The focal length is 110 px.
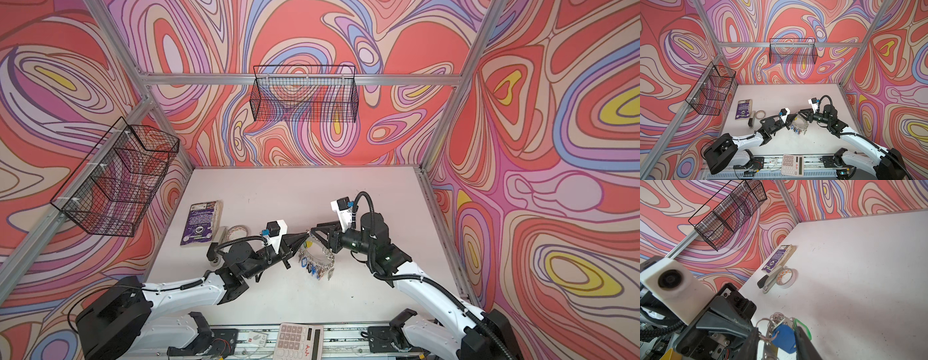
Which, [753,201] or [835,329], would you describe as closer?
[835,329]

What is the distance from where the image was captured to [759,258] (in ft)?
2.485

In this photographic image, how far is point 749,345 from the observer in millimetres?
69

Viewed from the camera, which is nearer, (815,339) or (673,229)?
(815,339)

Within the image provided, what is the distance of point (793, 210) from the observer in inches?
31.08

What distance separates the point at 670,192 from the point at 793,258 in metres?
0.630

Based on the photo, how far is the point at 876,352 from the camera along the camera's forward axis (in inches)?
8.94

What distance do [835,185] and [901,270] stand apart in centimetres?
42.9

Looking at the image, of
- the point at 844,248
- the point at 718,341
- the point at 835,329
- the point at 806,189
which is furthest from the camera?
the point at 806,189

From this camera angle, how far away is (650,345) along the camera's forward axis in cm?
78.9

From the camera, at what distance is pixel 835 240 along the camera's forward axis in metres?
0.492

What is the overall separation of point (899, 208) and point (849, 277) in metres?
0.323

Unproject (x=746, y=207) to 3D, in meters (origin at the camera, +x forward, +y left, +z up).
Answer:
(0.587, 0.214, 0.325)

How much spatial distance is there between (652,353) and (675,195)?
115.3 cm

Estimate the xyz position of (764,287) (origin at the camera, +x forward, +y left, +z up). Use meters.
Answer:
(0.502, 0.095, -0.076)

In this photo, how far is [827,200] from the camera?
0.592 metres

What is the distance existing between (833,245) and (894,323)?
312 millimetres

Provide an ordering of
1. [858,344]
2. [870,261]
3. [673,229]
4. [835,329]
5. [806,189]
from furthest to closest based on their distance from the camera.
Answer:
[806,189] > [673,229] > [870,261] > [835,329] > [858,344]

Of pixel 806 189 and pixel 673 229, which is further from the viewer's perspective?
pixel 806 189

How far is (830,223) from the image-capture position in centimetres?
58.9

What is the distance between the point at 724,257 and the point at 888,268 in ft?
2.362

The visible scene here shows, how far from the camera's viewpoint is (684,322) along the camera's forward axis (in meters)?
0.134

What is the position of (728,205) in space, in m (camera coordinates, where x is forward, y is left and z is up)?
(0.557, 0.300, 0.320)
